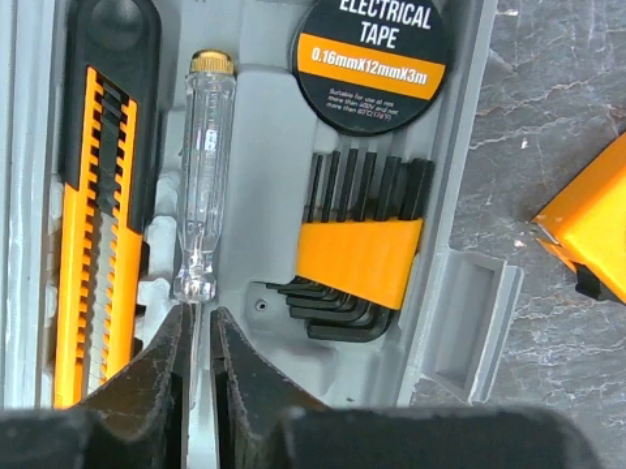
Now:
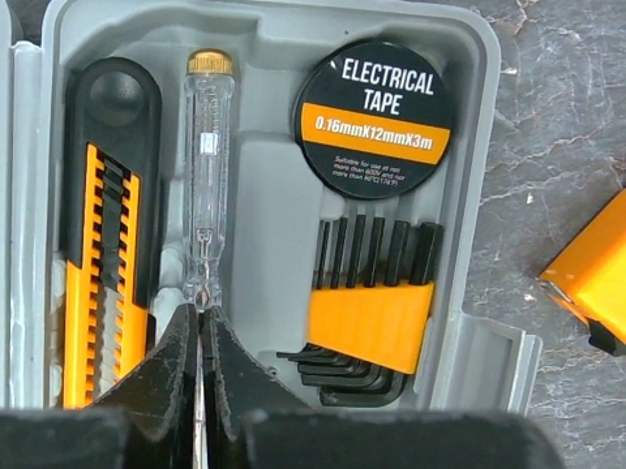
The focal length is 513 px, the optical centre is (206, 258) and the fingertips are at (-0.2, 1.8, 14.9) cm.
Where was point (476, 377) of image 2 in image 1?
[458, 311]
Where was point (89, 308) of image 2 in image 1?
[85, 230]
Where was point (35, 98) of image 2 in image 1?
[38, 21]
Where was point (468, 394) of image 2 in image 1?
[450, 329]
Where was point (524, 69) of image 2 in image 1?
[526, 11]
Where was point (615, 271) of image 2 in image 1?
[605, 212]
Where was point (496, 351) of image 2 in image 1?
[478, 286]
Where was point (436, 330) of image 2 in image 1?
[422, 265]
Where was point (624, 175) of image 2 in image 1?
[621, 122]
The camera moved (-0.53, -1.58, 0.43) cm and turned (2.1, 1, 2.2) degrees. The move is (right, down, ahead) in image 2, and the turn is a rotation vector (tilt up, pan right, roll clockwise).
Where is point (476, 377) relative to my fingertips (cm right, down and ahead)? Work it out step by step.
Same point in image 1: (458, 311)
Lens distortion: small
Without the rotation = (458, 311) rotated by (-2.1, -1, -2.2) degrees = (450, 320)
Disparity in y = 320 − 377 = -57 px
Pixels from centre = 320 − 258 = 62 px
Depth = (focal length × move down − pixels from centre × move ahead) / disparity = (513 × (-1.58) − 62 × 0.43) / (-57) = (-810.54 − 26.66) / (-57) = -837.2 / (-57) = 14.7 cm
Right of the camera = (x − centre x) × depth / focal length = (476 − 206) × 14.7 / 513 = 7.7 cm
Down from the camera = (y − centre y) × depth / focal length = (377 − 258) × 14.7 / 513 = 3.4 cm
From the fingertips = (right, down, depth) − fingertips = (7.7, 3.4, 14.7) − (-0.2, 1.8, 14.9) = (7.9, 1.6, -0.2) cm
Is that point where the fingertips would close? no
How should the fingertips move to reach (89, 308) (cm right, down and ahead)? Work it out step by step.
Same point in image 1: (85, 230)
Lens distortion: small
Without the rotation = (85, 230) rotated by (-2.1, -1, -2.2) degrees = (75, 254)
Disparity in y = 254 − 308 = -54 px
Pixels from centre = 254 − 258 = -4 px
Depth = (focal length × move down − pixels from centre × move ahead) / disparity = (513 × (-1.58) − (-4) × 0.43) / (-54) = (-810.54 − (-1.72)) / (-54) = -808.82 / (-54) = 15.0 cm
Right of the camera = (x − centre x) × depth / focal length = (89 − 206) × 15.0 / 513 = -3.4 cm
Down from the camera = (y − centre y) × depth / focal length = (308 − 258) × 15.0 / 513 = 1.5 cm
From the fingertips = (right, down, depth) − fingertips = (-3.4, 1.5, 15.0) − (-0.2, 1.8, 14.9) = (-3.2, -0.3, 0.1) cm
Is that point where the fingertips would close? maybe
